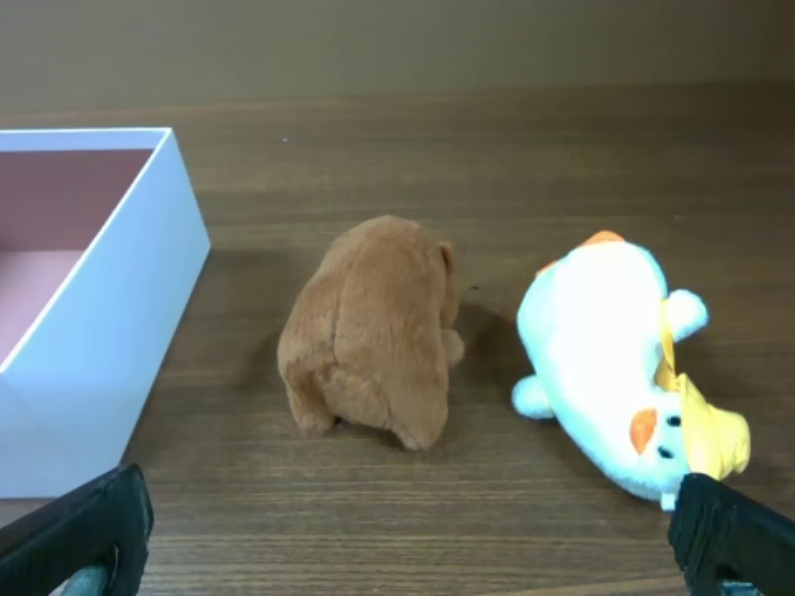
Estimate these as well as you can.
[request] sideways offset the brown plush toy at 368,345 vs gripper
[A] right: 2.3 cm
[B] left: 2.3 cm
[reply] [B]
[request] Distance from the jaw tips to the brown plush toy at 368,345 along the approach axis?
[A] 6.5 cm
[B] 3.4 cm
[C] 1.8 cm
[D] 12.5 cm
[reply] [D]
